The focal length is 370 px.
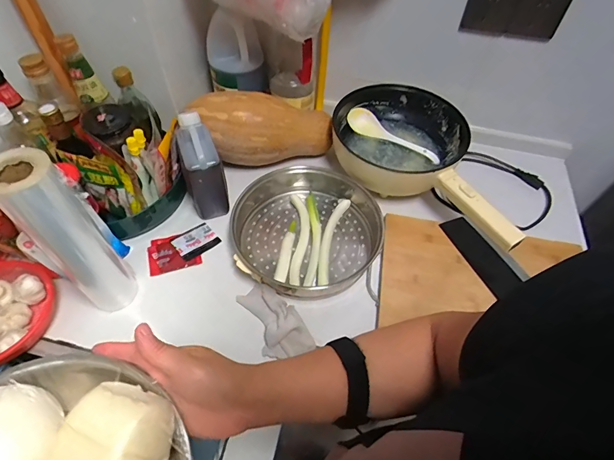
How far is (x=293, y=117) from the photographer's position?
762 mm

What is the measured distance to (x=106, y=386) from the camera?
1.048 feet

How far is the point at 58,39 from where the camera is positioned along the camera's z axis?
0.617 metres

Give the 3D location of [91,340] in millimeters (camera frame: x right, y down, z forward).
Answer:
(-375, 192, 645)

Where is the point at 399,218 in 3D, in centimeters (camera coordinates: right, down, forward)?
(18.3, -2.3, 73.6)

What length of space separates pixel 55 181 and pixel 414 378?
1.467ft

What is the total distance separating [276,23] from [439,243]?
48.2cm

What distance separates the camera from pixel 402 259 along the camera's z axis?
669 mm

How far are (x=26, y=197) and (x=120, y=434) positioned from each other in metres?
0.289

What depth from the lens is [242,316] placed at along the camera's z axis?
0.630 m

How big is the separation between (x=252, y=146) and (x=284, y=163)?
8.6 centimetres

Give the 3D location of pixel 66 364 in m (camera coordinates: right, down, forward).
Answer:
(-0.213, 0.119, 0.328)

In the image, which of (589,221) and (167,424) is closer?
(167,424)

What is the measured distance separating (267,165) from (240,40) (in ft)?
0.833

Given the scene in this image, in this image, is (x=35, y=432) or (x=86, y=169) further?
(x=86, y=169)

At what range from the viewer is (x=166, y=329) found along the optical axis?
2.251 feet

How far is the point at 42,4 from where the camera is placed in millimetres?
631

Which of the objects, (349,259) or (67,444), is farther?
(349,259)

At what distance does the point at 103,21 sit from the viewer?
2.098 ft

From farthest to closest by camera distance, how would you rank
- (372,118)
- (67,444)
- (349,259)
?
(372,118) > (349,259) > (67,444)

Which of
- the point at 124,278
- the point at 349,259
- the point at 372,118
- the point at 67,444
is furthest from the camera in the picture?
the point at 372,118

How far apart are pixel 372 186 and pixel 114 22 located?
55.1 centimetres

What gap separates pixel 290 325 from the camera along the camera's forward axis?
1.914 feet
